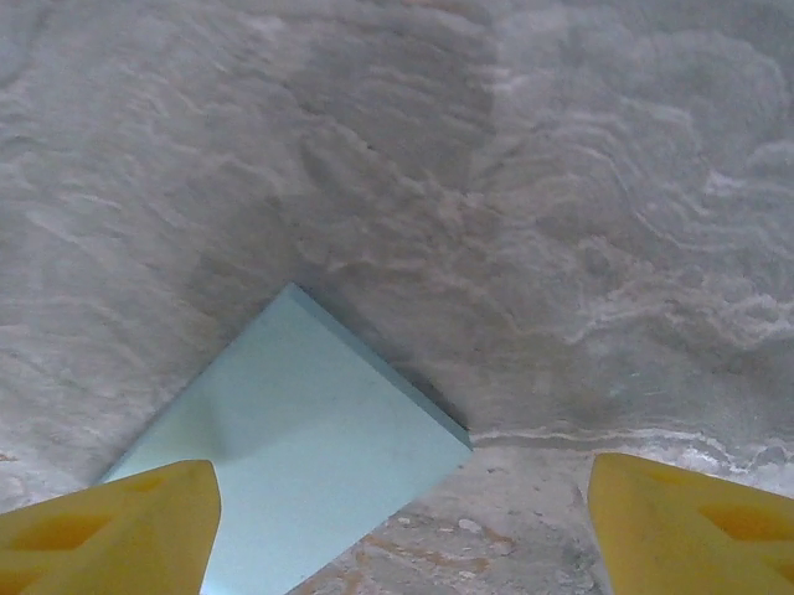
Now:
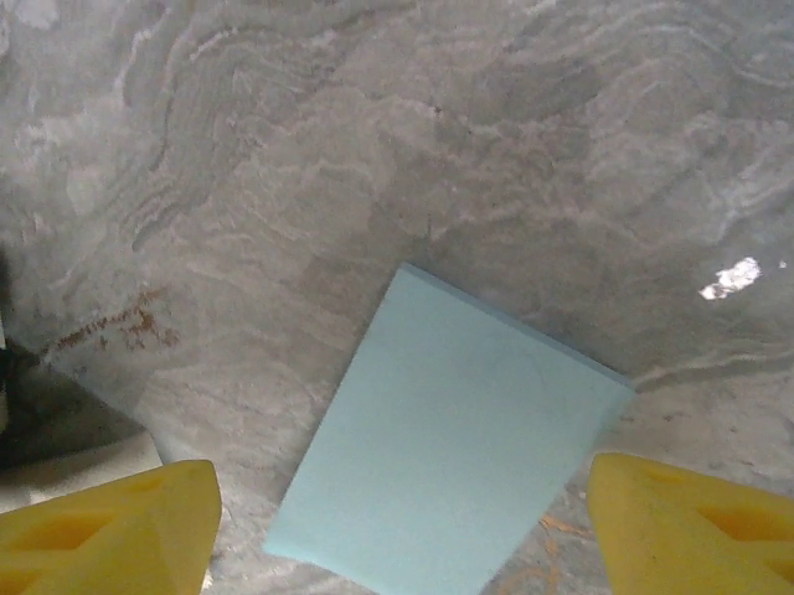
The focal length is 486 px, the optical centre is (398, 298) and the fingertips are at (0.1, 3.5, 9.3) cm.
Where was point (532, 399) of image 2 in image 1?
[382, 438]
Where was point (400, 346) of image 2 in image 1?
[267, 366]
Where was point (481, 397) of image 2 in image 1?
[335, 426]
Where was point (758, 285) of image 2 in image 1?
[592, 384]
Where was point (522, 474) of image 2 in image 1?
[356, 498]
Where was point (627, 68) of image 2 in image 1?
[552, 175]
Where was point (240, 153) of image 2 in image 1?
[130, 110]
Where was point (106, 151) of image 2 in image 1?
out of view
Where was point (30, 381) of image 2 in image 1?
out of view
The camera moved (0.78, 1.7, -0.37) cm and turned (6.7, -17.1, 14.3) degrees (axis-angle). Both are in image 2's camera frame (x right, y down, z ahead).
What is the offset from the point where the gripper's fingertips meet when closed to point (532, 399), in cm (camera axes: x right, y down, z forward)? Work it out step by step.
Match in image 1: (382, 438)
Lens distortion: small
Corrected for the turn = (382, 438) rotated by (-6.7, 17.1, -14.3) degrees = (578, 491)
Disparity in y = 491 − 399 = 92 px
Pixels from centre = 491 − 298 = 193 px
Depth = (focal length × move down − pixels from centre × move ahead) / disparity = (486 × 1.7 − 193 × (-0.37)) / 92 = (826.2 − (-71.41)) / 92 = 897.61 / 92 = 9.8 cm
Right of the camera = (x − centre x) × depth / focal length = (532 − 398) × 9.8 / 486 = 2.7 cm
Down from the camera = (y − centre y) × depth / focal length = (399 − 298) × 9.8 / 486 = 2.0 cm
Offset = (right, down, depth) − fingertips = (2.7, 2.0, 9.8) − (0.1, 3.5, 9.3) = (2.6, -1.5, 0.5) cm
Between the fingers? maybe
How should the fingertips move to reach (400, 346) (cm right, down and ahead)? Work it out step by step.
Match in image 1: (267, 366)
Lens distortion: small
Corrected for the turn = (267, 366) rotated by (-6.7, 17.1, -14.3) degrees = (440, 435)
Disparity in y = 435 − 346 = 89 px
Pixels from centre = 435 − 298 = 137 px
Depth = (focal length × move down − pixels from centre × move ahead) / disparity = (486 × 1.7 − 137 × (-0.37)) / 89 = (826.2 − (-50.69)) / 89 = 876.89 / 89 = 9.9 cm
Right of the camera = (x − centre x) × depth / focal length = (400 − 398) × 9.9 / 486 = 0.0 cm
Down from the camera = (y − centre y) × depth / focal length = (346 − 298) × 9.9 / 486 = 1.0 cm
Offset = (right, down, depth) − fingertips = (0.0, 1.0, 9.9) − (0.1, 3.5, 9.3) = (-0.1, -2.5, 0.6) cm
Between the fingers? no
